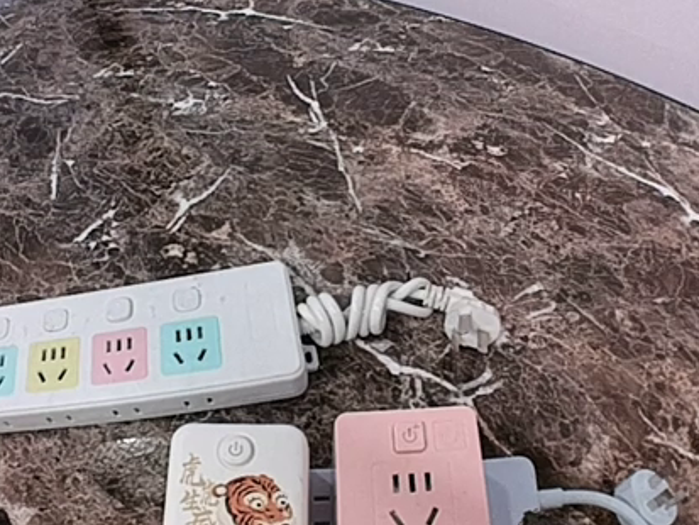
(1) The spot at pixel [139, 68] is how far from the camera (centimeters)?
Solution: 51.5
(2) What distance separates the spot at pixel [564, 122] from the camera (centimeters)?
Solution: 46.8
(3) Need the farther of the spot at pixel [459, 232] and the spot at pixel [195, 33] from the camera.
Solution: spot at pixel [195, 33]
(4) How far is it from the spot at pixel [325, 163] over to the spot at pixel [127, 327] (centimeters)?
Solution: 19.8
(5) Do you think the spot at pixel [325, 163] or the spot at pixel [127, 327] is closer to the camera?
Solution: spot at pixel [127, 327]
